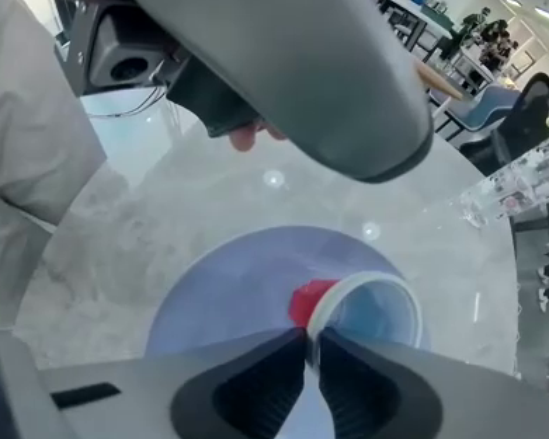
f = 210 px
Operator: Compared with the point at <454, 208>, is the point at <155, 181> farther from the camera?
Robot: no
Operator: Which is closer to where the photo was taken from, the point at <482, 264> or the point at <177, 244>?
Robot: the point at <177, 244>
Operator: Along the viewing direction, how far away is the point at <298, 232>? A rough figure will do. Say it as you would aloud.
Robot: one hundred eighty millimetres
